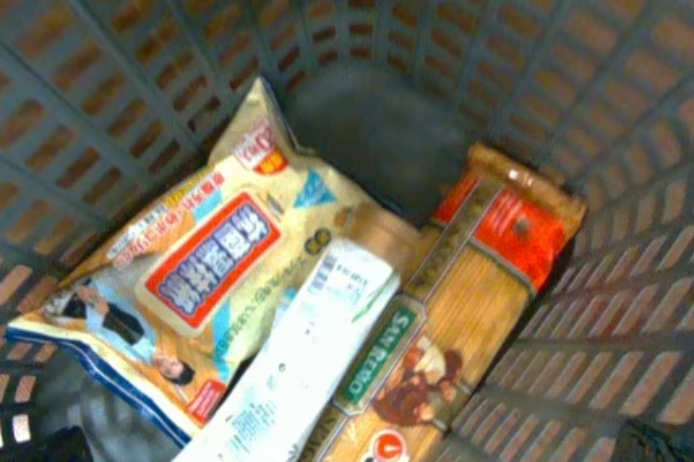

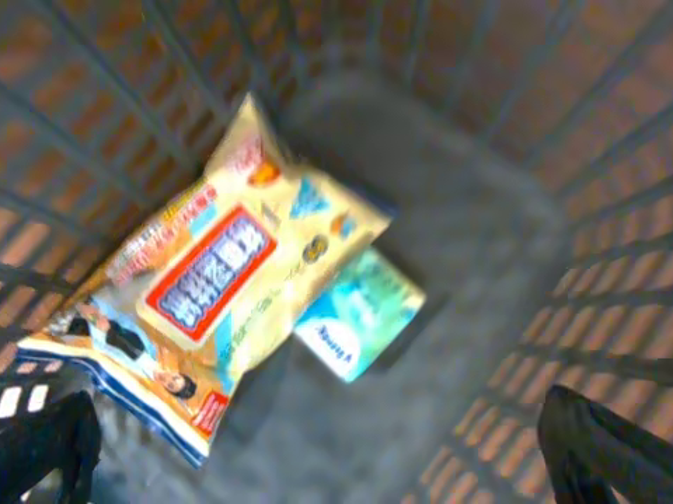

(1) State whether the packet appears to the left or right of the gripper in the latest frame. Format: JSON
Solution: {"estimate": "left"}
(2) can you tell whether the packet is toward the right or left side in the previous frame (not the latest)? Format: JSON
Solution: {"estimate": "right"}
